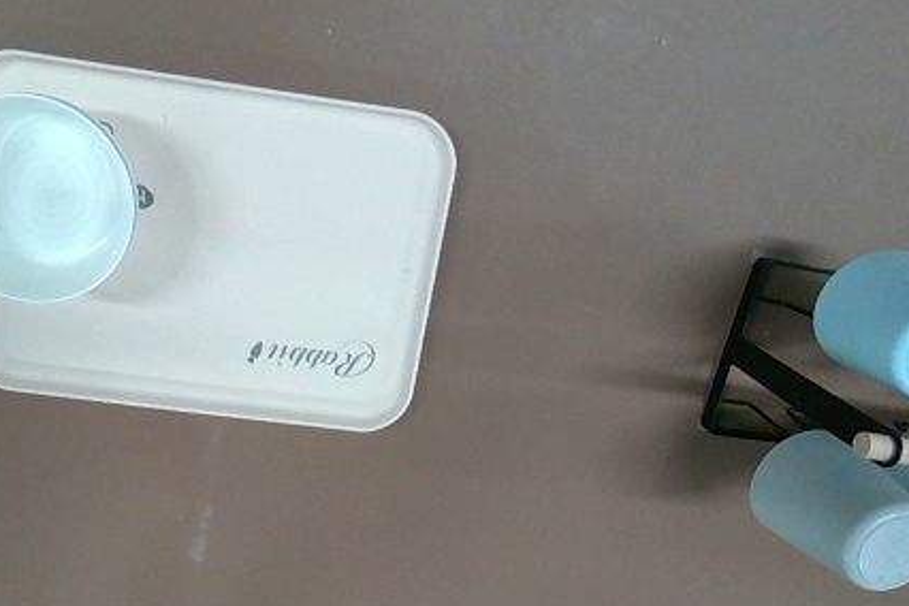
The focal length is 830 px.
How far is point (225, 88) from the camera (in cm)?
51.0
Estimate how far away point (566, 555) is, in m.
0.643
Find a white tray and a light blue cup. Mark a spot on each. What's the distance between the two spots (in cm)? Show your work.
White tray: at (269, 293), depth ≈ 55.7 cm
Light blue cup: at (895, 319), depth ≈ 43.8 cm
Offset in the image plane ≈ 34.4 cm
Depth offset = 55.7 − 43.8 = 11.9 cm
Distance = √(offset in the image plane² + depth offset²) = √(34.4² + 11.9²) = 36.4 cm
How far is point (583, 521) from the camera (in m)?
0.633
